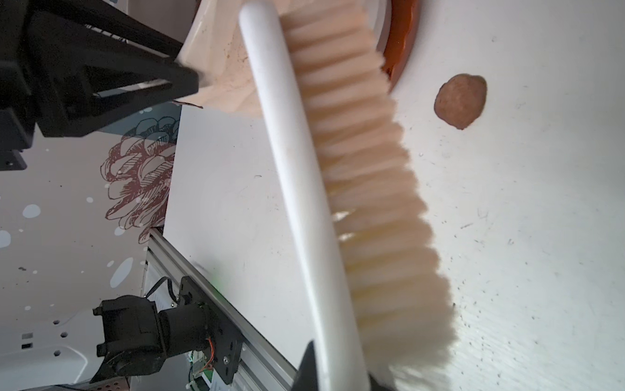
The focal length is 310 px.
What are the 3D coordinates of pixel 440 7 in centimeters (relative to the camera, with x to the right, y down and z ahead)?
(11.0, -15.1, 25.4)

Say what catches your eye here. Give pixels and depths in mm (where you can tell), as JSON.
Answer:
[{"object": "white brush", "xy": [353, 173]}, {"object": "loose flake", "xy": [461, 100], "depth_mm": 237}]

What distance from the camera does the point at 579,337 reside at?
0.182 meters

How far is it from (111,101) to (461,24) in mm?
260

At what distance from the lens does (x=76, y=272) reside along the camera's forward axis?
68.7cm

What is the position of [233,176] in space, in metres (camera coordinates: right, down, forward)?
(-0.117, -0.029, 0.495)

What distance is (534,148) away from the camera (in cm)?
20.1

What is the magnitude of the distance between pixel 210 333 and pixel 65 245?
37.8 centimetres

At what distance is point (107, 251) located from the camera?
28.06 inches

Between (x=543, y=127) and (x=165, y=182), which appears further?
(x=165, y=182)

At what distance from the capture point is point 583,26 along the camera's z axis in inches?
7.14

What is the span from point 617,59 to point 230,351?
0.500m

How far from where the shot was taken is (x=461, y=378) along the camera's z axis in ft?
0.772

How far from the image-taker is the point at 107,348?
41.0 centimetres

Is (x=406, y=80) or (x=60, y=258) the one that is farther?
(x=60, y=258)

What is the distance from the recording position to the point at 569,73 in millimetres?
187

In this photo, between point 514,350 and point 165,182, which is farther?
point 165,182

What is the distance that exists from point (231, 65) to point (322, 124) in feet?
0.501
